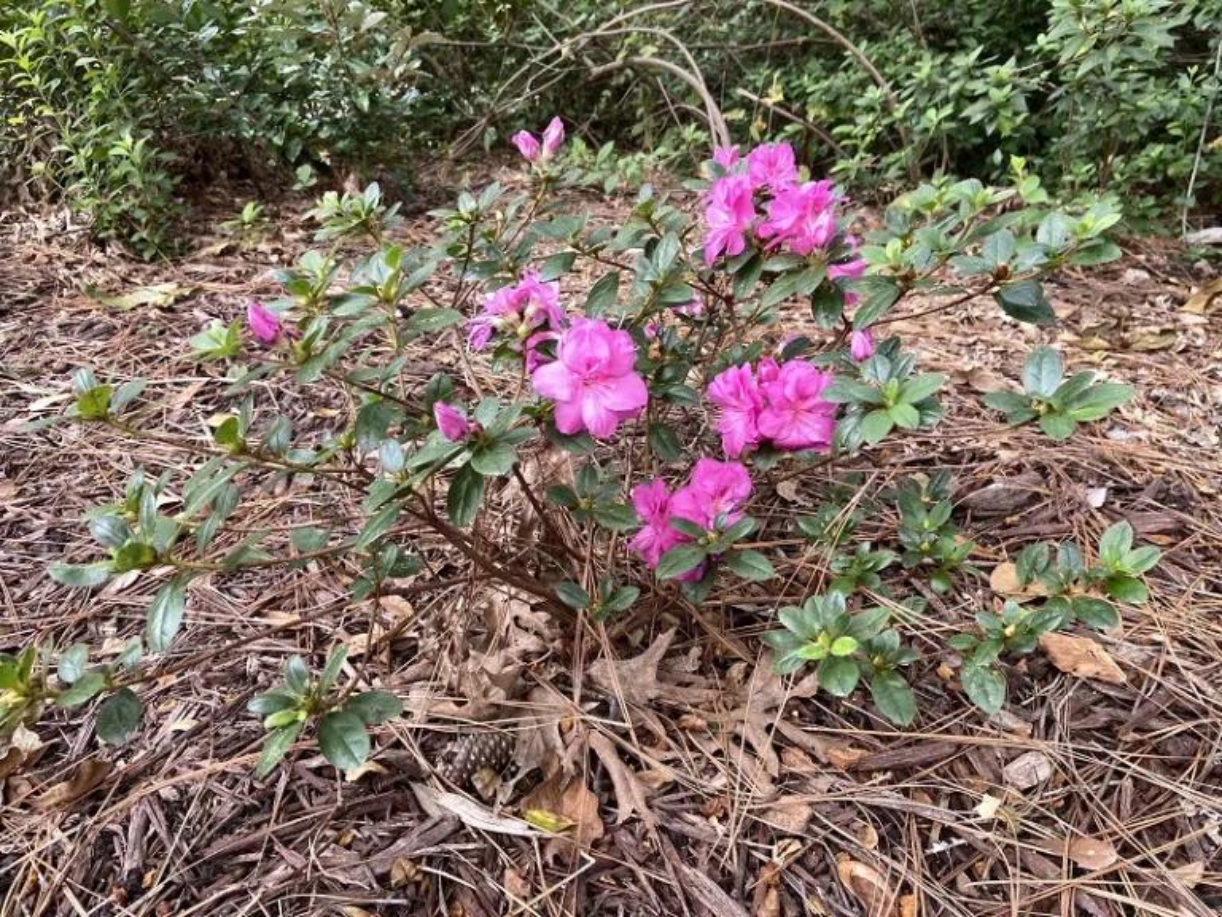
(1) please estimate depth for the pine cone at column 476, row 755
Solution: Close to 70.5 cm.
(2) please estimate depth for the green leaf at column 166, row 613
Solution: Close to 57.0 cm.
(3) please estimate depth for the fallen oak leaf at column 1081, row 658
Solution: Close to 75.5 cm.
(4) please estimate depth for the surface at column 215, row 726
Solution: Close to 73.5 cm.
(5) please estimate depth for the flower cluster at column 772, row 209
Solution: Close to 68.9 cm.
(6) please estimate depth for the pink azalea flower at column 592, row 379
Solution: Close to 61.3 cm.
